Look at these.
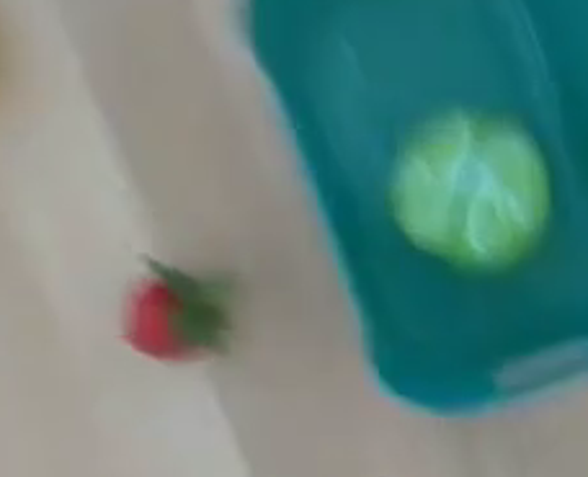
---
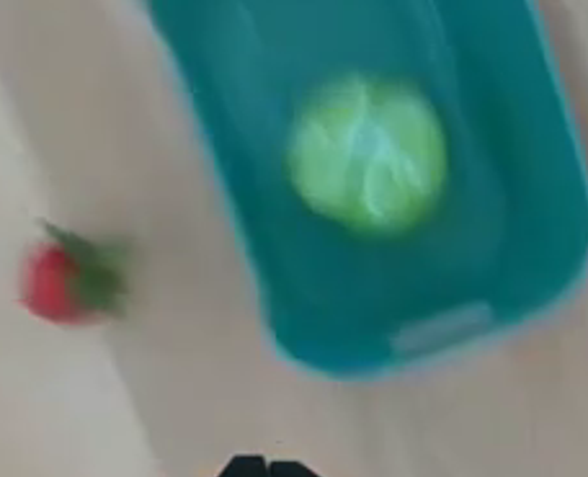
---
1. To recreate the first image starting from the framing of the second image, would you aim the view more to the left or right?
left
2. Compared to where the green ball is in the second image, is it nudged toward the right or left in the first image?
right
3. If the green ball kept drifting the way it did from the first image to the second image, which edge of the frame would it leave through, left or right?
left
